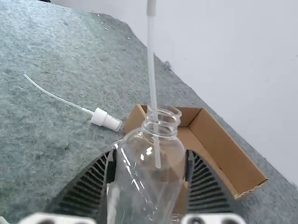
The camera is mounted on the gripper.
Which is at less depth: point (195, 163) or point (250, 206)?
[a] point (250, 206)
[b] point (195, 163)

[b] point (195, 163)

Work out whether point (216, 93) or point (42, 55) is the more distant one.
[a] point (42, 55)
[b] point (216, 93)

[b] point (216, 93)

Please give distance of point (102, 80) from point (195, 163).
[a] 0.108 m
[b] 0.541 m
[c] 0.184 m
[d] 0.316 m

[d] 0.316 m

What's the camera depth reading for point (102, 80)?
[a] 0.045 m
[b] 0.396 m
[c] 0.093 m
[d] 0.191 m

[b] 0.396 m

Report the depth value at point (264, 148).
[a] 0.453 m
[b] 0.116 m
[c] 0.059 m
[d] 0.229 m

[a] 0.453 m

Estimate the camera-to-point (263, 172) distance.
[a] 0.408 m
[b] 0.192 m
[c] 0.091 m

[a] 0.408 m

